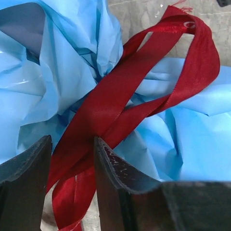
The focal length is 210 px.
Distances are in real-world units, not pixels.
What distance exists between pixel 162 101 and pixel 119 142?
0.039 m

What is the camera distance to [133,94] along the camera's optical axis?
0.154 meters

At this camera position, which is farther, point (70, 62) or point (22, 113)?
point (22, 113)

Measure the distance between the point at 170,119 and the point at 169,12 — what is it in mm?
105

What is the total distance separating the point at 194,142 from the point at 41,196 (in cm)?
12.3

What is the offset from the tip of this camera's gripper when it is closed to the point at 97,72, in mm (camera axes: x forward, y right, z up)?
(12, 17, 51)

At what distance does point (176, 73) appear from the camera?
0.157m

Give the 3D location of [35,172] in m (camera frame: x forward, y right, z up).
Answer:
(0.095, -0.038, -0.027)

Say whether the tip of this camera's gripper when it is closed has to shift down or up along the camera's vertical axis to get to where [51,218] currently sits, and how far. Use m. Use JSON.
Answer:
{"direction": "down", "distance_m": 0.083}

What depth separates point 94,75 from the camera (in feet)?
0.508

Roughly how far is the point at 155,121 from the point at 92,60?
65 millimetres

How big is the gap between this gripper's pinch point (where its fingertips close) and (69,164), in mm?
18

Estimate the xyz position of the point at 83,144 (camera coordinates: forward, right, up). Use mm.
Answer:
(145, -23, -20)

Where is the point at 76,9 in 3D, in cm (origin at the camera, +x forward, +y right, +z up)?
(13.3, -2.5, 6.9)

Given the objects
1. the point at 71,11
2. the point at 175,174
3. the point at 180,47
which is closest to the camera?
the point at 71,11

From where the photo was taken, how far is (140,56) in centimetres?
17.0

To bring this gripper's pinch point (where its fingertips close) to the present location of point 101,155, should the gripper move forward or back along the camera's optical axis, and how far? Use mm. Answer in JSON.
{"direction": "back", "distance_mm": 41}

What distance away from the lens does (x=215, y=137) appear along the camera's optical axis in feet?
0.613

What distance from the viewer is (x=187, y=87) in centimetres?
13.6

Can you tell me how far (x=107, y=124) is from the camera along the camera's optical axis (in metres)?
0.143

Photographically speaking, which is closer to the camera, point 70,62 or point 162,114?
point 70,62

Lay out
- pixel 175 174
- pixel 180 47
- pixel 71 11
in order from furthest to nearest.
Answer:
pixel 180 47 → pixel 175 174 → pixel 71 11

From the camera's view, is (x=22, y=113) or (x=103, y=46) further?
(x=22, y=113)

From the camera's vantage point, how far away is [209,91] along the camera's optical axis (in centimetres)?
14.8

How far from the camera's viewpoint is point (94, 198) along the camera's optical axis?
200 mm

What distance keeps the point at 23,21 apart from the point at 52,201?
0.512ft
